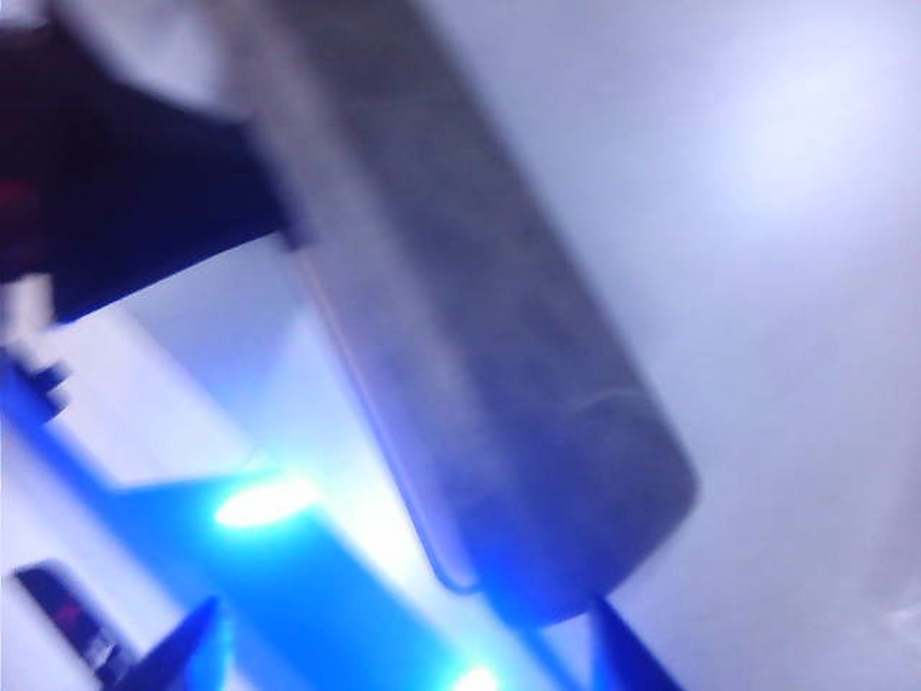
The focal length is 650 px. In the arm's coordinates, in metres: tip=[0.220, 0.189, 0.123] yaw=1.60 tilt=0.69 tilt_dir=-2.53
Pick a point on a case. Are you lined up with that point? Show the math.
Case: pixel (576, 477)
Where the gripper would land, going straight down: (558, 497)
Error right in the image ≈ 0.003 m
Error up in the image ≈ 0.004 m
Image right, in the arm's axes = (cos(yaw), sin(yaw)) = (cos(1.60), sin(1.60)) = (-0.029, 1.000)
Image up, in the arm's axes = (-sin(yaw), cos(yaw)) = (-1.000, -0.029)
Move = error right · image right + error up · image up = 0.003 · (-0.029, 1.000) + 0.004 · (-1.000, -0.029) = (-0.004, 0.003) m
Target = tip + move = (0.220, 0.189) + (-0.004, 0.003) = (0.216, 0.192) m
Distance to move = √((-0.004)² + 0.003²) = 0.005 m
Lined up (within 0.02 m)? 0.005 < 0.02, so yes
